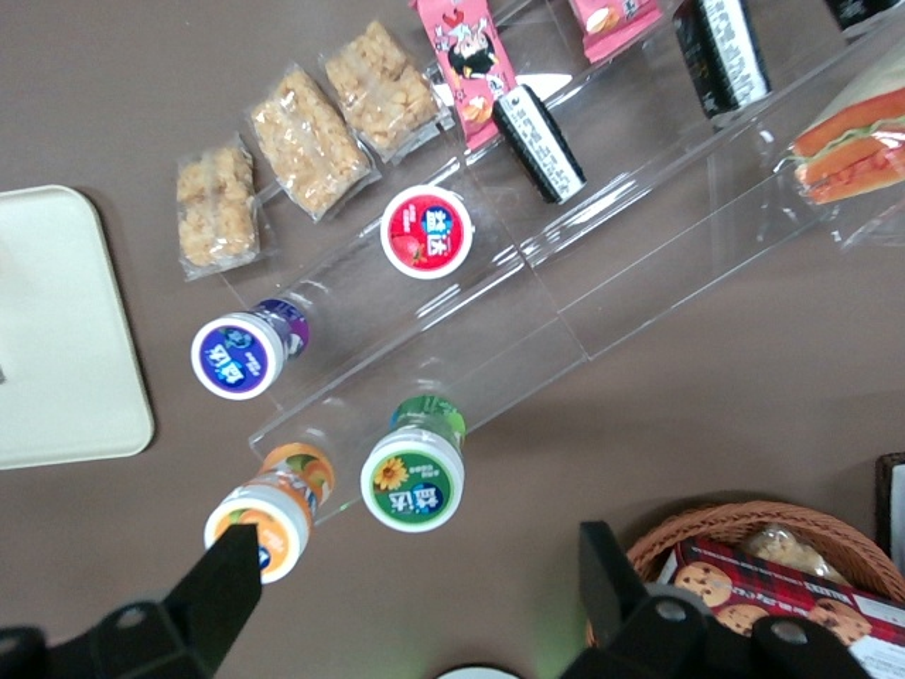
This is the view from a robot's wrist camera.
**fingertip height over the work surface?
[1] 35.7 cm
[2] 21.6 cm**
1

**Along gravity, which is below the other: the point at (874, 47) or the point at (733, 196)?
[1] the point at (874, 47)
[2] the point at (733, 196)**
2

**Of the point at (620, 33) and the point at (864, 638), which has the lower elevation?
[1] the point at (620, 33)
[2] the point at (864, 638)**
1

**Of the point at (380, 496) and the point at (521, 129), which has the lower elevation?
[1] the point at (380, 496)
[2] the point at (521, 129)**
2

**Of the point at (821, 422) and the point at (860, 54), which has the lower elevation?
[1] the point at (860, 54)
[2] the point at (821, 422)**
2

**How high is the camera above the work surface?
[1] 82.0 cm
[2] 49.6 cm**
2

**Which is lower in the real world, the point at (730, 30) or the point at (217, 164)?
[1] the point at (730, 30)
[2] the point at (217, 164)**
2

